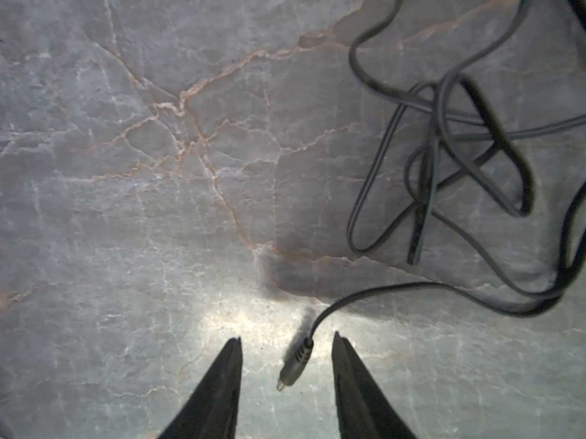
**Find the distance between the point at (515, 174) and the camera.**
approximately 9.4cm

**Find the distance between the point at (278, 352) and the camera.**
approximately 12.1cm

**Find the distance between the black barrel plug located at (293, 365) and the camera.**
approximately 12.0cm

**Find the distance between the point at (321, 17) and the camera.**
approximately 9.0cm

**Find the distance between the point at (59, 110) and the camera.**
approximately 11.0cm

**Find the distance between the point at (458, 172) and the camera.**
approximately 9.5cm

